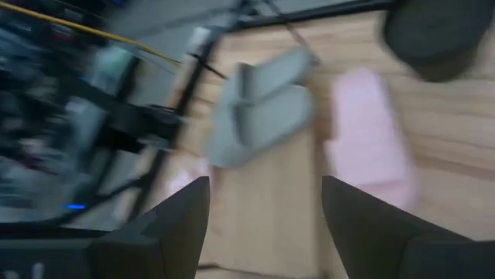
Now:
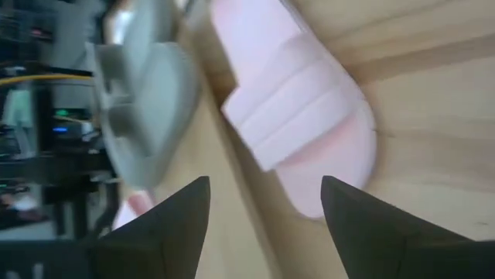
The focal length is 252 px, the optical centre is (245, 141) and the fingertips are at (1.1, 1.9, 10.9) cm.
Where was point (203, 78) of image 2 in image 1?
[313, 118]
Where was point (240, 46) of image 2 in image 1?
[350, 112]
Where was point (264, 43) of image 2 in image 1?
[366, 118]
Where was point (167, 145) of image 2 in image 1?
[265, 145]
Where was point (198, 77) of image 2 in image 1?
[312, 117]
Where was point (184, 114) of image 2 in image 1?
[291, 134]
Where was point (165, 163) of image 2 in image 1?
[253, 156]
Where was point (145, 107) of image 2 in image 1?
[260, 116]
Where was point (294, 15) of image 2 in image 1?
[393, 113]
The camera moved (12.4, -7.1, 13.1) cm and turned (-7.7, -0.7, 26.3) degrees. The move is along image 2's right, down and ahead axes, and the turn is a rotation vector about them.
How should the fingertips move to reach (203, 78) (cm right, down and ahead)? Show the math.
In image 1: (313, 118)
Lens distortion: small
Without the rotation = (313, 118) rotated by (7.7, 0.7, -26.3) degrees = (293, 55)
Shift in x = 293 - 203 = 90 px
Pixels from centre = 293 - 245 = 48 px
Depth = (focal length · move right - pixels from centre · move ahead) / shift = (252 · 12.4 - 48 · 13.1) / 90 = (3124.8 - 628.8) / 90 = 2496 / 90 = 27.7 cm
Right of the camera = (x - centre x) · depth / focal length = (203 - 245) · 27.7 / 252 = -4.6 cm
Down from the camera = (y - centre y) · depth / focal length = (78 - 141) · 27.7 / 252 = -6.9 cm
Offset = (right, down, depth) - fingertips = (-4.6, -6.9, 27.7) - (1.1, 1.9, 10.9) = (-5.7, -8.8, 16.8) cm
Between the fingers? no
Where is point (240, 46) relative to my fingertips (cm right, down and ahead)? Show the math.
In image 1: (350, 112)
Lens distortion: small
Without the rotation = (350, 112) rotated by (7.7, 0.7, -26.3) degrees = (325, 31)
Shift in x = 325 - 240 = 85 px
Pixels from centre = 325 - 245 = 80 px
Depth = (focal length · move right - pixels from centre · move ahead) / shift = (252 · 12.4 - 80 · 13.1) / 85 = (3124.8 - 1048) / 85 = 2076.8 / 85 = 24.4 cm
Right of the camera = (x - centre x) · depth / focal length = (240 - 245) · 24.4 / 252 = -0.5 cm
Down from the camera = (y - centre y) · depth / focal length = (46 - 141) · 24.4 / 252 = -9.2 cm
Offset = (right, down, depth) - fingertips = (-0.5, -9.2, 24.4) - (1.1, 1.9, 10.9) = (-1.6, -11.1, 13.5) cm
Between the fingers? no
